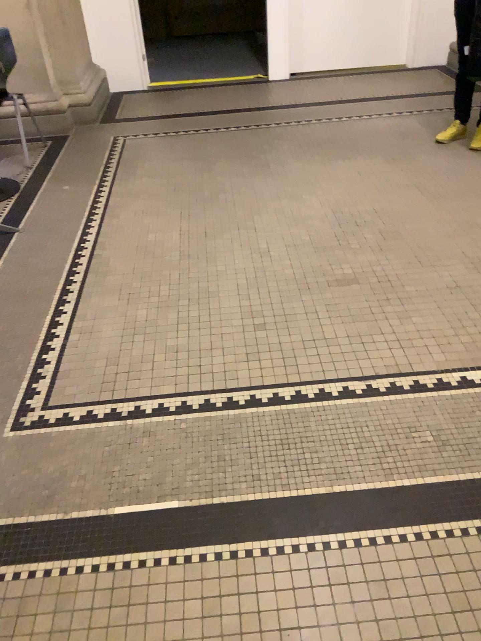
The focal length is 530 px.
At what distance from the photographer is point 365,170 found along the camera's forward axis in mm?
3299

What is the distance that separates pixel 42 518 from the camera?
1455 millimetres

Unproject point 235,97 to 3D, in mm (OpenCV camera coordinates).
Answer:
(-36, -1976, 4848)

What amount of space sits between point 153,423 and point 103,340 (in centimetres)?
51

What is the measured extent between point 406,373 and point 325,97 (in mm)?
3533

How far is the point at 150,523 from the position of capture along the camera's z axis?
1.42 m

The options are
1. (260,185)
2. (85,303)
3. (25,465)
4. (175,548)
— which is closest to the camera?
(175,548)

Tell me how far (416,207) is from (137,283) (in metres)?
1.53

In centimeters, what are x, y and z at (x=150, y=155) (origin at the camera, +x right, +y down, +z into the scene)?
(-63, -112, 376)

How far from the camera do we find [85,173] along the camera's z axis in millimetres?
3553

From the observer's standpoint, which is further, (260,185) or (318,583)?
(260,185)

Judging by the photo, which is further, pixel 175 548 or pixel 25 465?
pixel 25 465

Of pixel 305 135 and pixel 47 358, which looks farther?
pixel 305 135

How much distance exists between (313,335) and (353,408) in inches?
15.4

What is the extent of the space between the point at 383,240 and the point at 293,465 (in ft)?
4.62

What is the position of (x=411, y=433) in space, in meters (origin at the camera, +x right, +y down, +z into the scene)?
(0.52, 0.36, 1.62)

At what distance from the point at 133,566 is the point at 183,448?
1.27ft

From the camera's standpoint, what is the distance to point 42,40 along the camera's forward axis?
4.02m

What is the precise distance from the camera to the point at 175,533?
4.56ft

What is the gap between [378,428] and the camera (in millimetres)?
1646

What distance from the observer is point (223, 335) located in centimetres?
206

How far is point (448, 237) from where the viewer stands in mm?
2561

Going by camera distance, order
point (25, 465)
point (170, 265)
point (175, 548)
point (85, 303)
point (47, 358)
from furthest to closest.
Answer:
1. point (170, 265)
2. point (85, 303)
3. point (47, 358)
4. point (25, 465)
5. point (175, 548)
